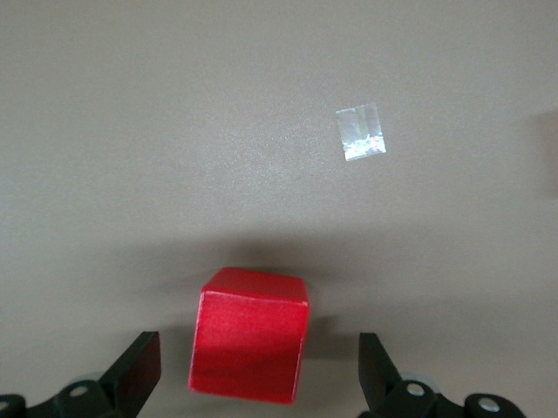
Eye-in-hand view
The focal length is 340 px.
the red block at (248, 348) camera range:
0.15 m
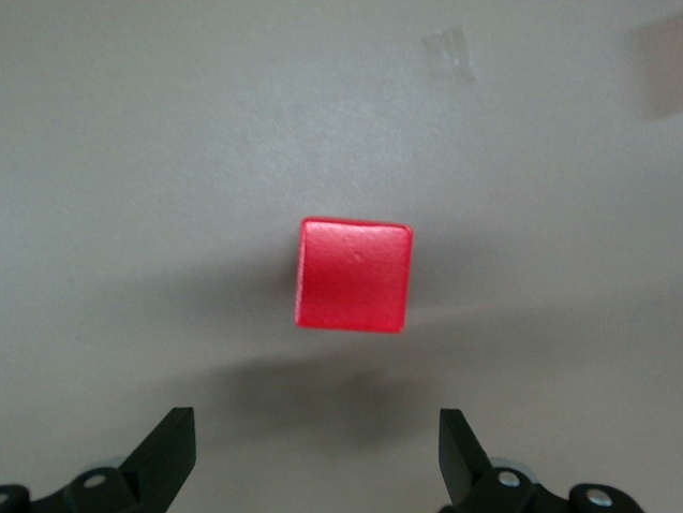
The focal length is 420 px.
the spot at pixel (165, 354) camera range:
0.23 m
